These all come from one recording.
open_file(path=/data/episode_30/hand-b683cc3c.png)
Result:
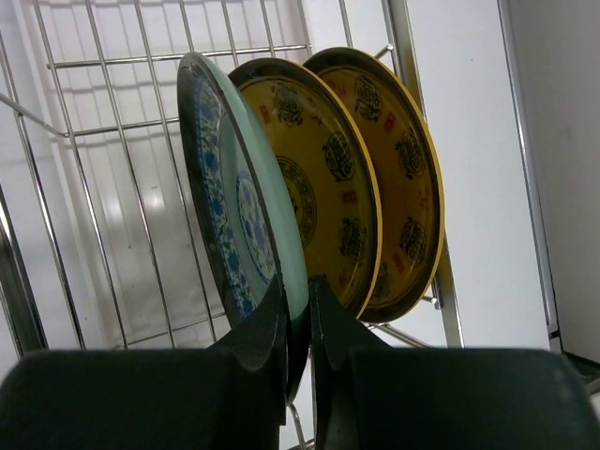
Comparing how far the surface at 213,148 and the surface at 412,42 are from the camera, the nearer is the surface at 412,42.
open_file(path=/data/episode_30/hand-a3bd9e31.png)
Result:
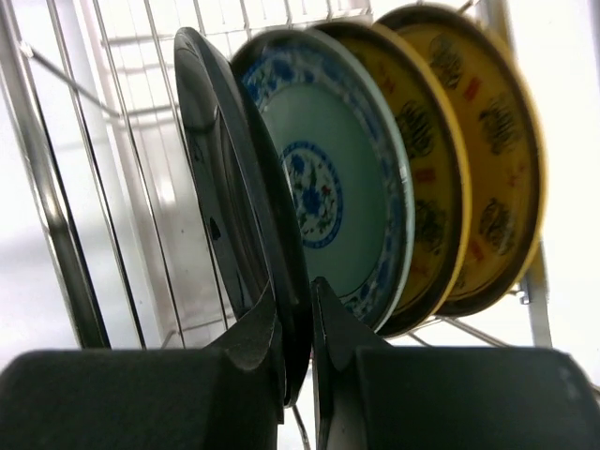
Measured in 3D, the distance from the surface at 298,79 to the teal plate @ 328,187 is 4.9 cm.
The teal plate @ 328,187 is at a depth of 17.0 cm.
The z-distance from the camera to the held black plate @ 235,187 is 19.7 cm.
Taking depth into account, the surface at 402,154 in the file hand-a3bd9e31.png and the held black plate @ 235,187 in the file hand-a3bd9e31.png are 10.0 cm apart.
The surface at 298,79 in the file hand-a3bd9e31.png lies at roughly 16.0 cm from the camera.
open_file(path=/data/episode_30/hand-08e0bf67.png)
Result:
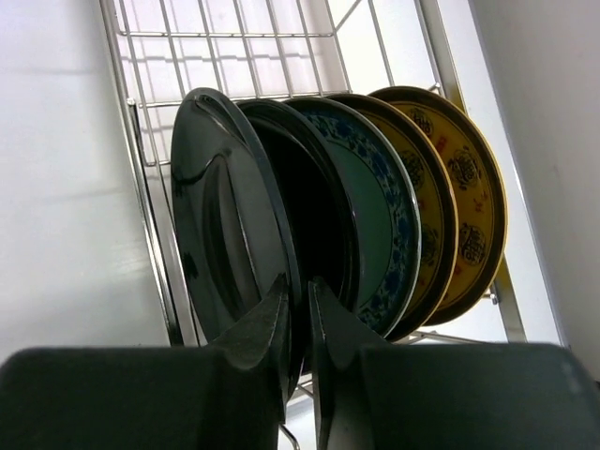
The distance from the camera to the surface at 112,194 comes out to 26.1 cm.
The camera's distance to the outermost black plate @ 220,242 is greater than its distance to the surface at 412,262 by 3.1 cm.
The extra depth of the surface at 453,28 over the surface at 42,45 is 16.7 cm.
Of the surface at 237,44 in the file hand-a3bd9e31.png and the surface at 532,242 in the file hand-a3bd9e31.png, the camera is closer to the surface at 532,242 in the file hand-a3bd9e31.png.
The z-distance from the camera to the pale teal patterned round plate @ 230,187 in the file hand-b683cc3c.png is 20.8 cm.
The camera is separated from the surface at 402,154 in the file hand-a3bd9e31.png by 12.6 cm.
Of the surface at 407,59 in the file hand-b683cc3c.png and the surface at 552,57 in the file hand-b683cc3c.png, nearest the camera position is the surface at 407,59 in the file hand-b683cc3c.png.
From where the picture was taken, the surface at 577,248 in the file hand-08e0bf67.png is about 44.7 cm away.
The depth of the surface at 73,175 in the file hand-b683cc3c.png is 24.7 cm.
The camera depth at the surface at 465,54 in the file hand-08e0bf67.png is 42.5 cm.
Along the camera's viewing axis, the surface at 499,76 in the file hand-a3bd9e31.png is 13.8 cm out.
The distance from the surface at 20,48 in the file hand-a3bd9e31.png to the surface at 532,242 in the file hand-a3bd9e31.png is 18.4 cm.
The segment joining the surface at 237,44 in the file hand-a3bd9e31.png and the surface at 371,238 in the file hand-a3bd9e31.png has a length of 18.0 cm.
